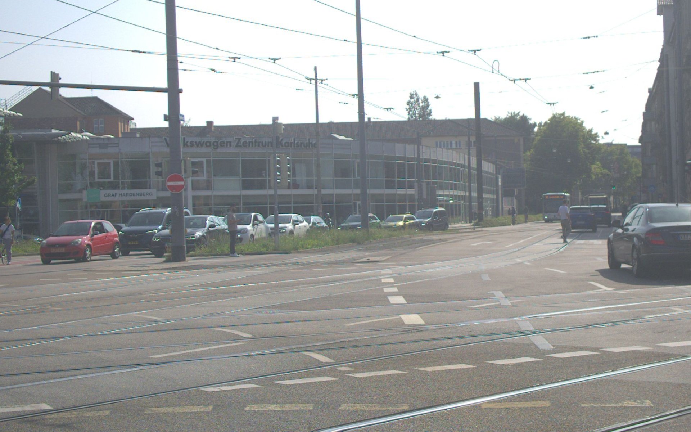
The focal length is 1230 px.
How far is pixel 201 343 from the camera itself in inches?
553

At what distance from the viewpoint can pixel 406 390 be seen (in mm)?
10018

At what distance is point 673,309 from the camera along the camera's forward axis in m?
17.2

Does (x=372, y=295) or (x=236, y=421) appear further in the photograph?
(x=372, y=295)

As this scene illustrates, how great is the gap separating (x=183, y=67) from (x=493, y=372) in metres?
28.5

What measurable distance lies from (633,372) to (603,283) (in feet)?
39.4

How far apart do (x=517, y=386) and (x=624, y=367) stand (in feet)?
4.79

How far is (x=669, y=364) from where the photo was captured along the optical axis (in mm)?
11426

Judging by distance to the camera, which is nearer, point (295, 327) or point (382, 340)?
point (382, 340)

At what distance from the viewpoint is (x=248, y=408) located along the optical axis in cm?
912

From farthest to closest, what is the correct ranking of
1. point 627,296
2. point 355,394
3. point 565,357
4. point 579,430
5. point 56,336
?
point 627,296
point 56,336
point 565,357
point 355,394
point 579,430

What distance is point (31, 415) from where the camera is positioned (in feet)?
30.3

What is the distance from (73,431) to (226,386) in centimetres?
232

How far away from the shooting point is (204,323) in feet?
54.3

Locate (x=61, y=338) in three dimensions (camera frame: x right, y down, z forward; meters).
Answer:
(-3.45, 1.54, 15.07)

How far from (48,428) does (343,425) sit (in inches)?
82.7

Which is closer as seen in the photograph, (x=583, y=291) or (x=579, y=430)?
(x=579, y=430)

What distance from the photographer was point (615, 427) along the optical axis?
8.06 metres

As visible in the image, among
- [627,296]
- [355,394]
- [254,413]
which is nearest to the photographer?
[254,413]

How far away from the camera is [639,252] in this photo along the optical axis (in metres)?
22.5

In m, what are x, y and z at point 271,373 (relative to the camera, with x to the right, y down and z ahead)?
(-0.66, 1.46, 11.25)

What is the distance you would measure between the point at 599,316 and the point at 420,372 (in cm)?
606

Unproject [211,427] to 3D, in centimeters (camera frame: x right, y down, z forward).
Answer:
(-90, 147, 843)
